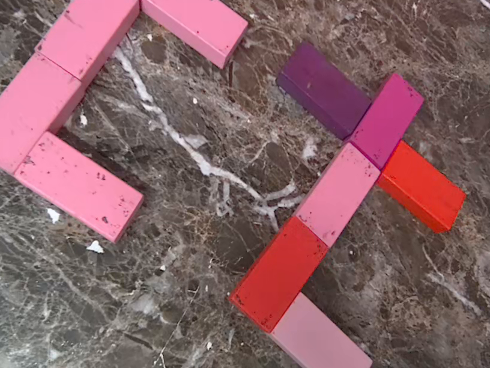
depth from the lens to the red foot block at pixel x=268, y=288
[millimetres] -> The red foot block at pixel x=268, y=288 sits about 237 millimetres away.
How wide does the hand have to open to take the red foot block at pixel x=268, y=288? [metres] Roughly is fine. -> roughly 0.03 metres
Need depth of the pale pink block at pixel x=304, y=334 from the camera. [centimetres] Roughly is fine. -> 24 centimetres from the camera.
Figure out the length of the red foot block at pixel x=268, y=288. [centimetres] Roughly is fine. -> It's about 6 centimetres long.
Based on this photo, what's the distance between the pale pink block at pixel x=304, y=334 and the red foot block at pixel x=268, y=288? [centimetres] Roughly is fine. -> approx 3 centimetres
